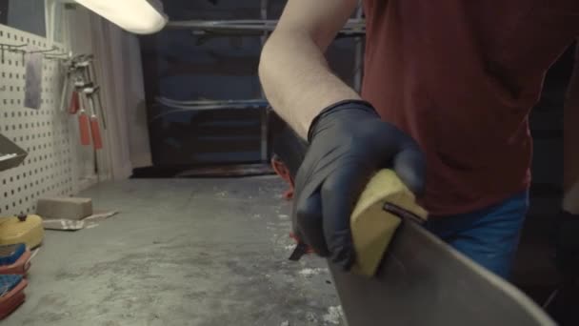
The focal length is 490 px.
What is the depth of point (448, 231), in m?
0.640
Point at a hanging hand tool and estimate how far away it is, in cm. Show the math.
Location: (93, 117)
Edges: (89, 88), (98, 149)
Size in the image = sqrt((98 - 89)^2 + (149 - 88)^2) = 62 px
Actual size ≈ 15.2 cm
Depth = focal length * actual size / size in the image = 490 * 15.2 / 62 = 120.1 cm
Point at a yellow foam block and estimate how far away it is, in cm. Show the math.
Location: (379, 219)
Edges: (358, 273), (395, 173)
Size in the image = sqrt((395 - 358)^2 + (273 - 173)^2) = 107 px
Actual size ≈ 8.1 cm
Depth = focal length * actual size / size in the image = 490 * 8.1 / 107 = 37.1 cm
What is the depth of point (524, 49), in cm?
55.2
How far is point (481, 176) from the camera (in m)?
0.614
